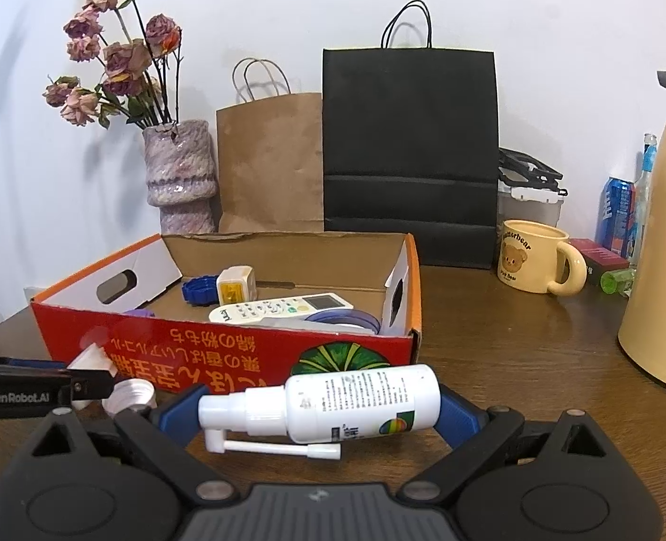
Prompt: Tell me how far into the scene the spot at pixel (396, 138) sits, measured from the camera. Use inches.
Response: 18.2 inches

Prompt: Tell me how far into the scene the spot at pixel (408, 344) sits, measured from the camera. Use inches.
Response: 6.8 inches

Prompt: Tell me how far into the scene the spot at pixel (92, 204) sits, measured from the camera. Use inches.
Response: 29.3 inches

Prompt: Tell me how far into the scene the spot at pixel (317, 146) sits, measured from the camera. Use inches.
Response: 21.1 inches

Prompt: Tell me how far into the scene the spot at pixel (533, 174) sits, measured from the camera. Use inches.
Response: 16.7 inches

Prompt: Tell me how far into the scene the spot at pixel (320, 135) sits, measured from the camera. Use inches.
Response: 21.0 inches

